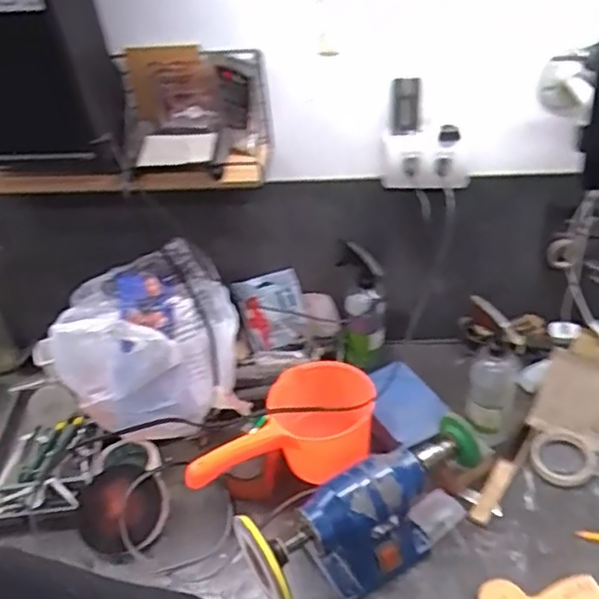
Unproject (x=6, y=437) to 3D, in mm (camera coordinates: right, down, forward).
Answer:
(-514, 244, 1107)

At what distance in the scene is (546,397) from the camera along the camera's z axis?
96.2 centimetres

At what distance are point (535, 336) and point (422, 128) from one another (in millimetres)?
428

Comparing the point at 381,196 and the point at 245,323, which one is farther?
the point at 245,323

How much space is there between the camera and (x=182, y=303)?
38.75 inches

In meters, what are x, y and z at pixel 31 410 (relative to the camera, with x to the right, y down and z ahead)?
(-0.462, 0.193, 1.088)

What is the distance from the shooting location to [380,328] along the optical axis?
1054mm

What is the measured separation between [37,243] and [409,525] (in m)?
0.772

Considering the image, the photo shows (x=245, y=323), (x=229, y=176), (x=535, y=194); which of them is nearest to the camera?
(x=229, y=176)

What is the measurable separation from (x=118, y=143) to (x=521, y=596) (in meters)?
0.800

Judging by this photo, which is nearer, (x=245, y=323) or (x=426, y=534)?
(x=426, y=534)

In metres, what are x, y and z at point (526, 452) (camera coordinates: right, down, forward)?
(0.346, 0.233, 0.909)

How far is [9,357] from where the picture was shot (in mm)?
1225

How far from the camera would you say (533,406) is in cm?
97.3

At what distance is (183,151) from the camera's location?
88.9 cm

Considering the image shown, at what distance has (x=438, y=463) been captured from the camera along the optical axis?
2.666 ft

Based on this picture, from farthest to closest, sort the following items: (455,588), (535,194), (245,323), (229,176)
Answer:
(245,323) > (535,194) > (229,176) > (455,588)

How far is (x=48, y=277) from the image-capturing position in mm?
1158

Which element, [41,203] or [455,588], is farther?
[41,203]

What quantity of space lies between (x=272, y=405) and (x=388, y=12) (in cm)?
59.0

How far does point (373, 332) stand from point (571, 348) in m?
0.333

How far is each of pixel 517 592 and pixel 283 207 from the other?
2.187 ft

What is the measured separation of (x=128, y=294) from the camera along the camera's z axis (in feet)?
3.190
